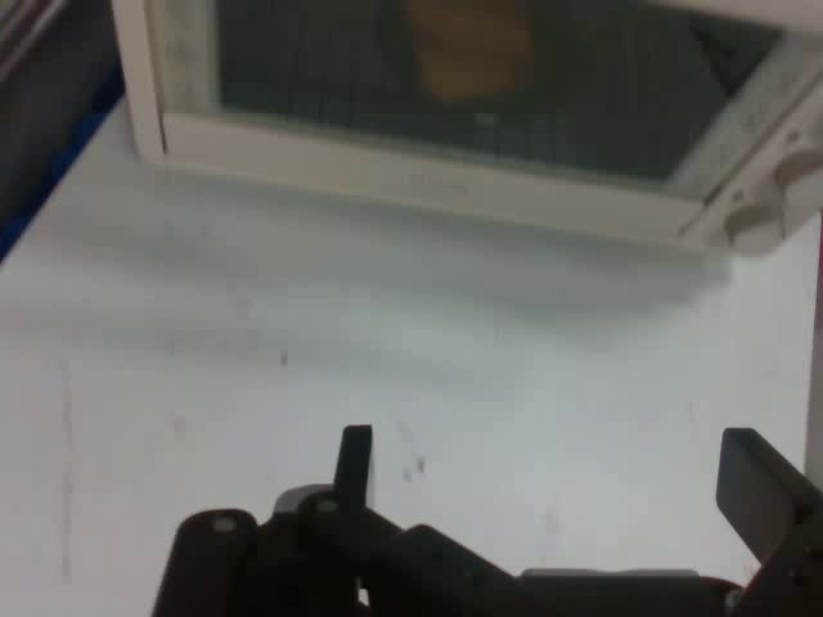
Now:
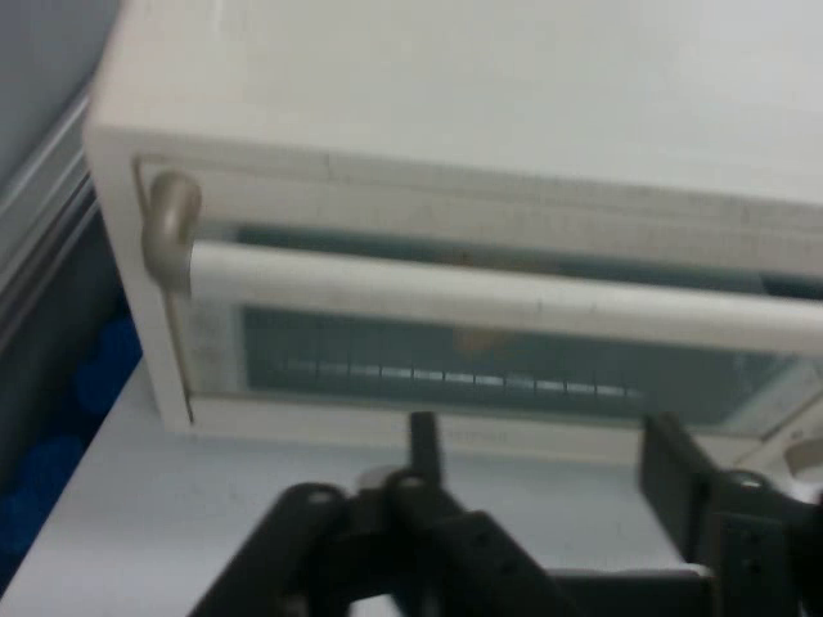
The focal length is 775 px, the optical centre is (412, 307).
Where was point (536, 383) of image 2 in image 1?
[498, 132]
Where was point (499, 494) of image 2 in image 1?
[456, 246]
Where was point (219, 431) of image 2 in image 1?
[191, 165]
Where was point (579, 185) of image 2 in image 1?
out of view
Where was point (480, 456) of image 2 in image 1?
[441, 215]
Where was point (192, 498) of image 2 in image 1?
[164, 224]
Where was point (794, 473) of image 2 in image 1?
[732, 237]
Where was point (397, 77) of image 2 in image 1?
out of view
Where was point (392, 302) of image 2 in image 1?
out of view
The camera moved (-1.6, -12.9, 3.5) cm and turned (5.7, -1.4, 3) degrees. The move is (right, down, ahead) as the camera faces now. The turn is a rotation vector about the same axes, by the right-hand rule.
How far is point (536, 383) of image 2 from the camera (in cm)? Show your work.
Same point in image 1: (498, 132)
Lens distortion: small
Corrected for the turn = (498, 132) rotated by (-5.7, 1.4, -3) degrees = (508, 206)
Disparity in y = 206 - 383 = -177 px
Pixels from centre = 206 - 307 = -101 px
Depth = (focal length * move down - pixels from centre * move ahead) / disparity = (775 * (-12.9) - (-101) * 3.5) / (-177) = (-9997.5 - (-353.5)) / (-177) = -9644 / (-177) = 54.5 cm
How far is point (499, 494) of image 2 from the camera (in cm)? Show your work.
Same point in image 1: (456, 246)
Lens distortion: small
Corrected for the turn = (456, 246) rotated by (-5.7, 1.4, -3) degrees = (474, 320)
Disparity in y = 320 - 494 = -174 px
Pixels from centre = 320 - 307 = 13 px
Depth = (focal length * move down - pixels from centre * move ahead) / disparity = (775 * (-12.9) - 13 * 3.5) / (-174) = (-9997.5 - 45.5) / (-174) = -10043 / (-174) = 57.7 cm
